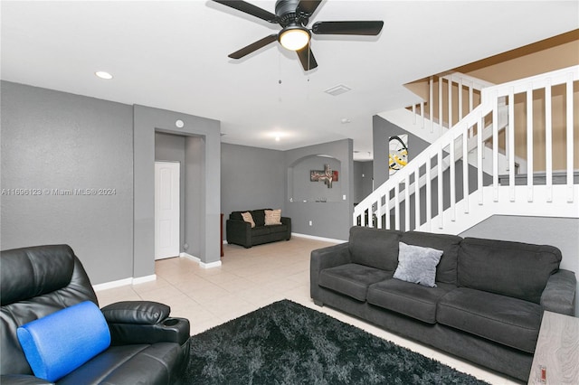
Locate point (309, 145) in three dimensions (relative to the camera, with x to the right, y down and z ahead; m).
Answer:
(0.58, -1.35, 7.55)

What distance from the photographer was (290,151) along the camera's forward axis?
8250mm

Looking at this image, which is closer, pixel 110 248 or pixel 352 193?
pixel 110 248

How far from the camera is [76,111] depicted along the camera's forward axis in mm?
3611

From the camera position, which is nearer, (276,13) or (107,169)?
(276,13)

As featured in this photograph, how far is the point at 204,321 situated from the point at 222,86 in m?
2.79

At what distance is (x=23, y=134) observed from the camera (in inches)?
128

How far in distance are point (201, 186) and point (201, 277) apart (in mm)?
1693

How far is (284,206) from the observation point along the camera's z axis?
848 cm

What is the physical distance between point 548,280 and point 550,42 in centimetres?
357

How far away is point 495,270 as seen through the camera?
2.35 meters

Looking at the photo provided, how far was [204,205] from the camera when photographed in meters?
4.82

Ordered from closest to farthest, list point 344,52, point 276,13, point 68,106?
point 276,13 < point 344,52 < point 68,106

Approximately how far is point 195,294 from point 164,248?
7.42ft

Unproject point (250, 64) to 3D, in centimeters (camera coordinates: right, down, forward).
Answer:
(-42, -137, 283)

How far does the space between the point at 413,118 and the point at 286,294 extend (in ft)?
10.9

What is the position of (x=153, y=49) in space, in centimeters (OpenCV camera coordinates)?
(-129, -136, 251)

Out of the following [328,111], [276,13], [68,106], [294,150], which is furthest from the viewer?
[294,150]

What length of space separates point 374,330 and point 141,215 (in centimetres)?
359

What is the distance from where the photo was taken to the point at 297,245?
6766mm

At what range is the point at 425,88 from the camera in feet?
13.1

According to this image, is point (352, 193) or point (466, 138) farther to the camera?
point (352, 193)

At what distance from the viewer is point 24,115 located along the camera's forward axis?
10.8ft
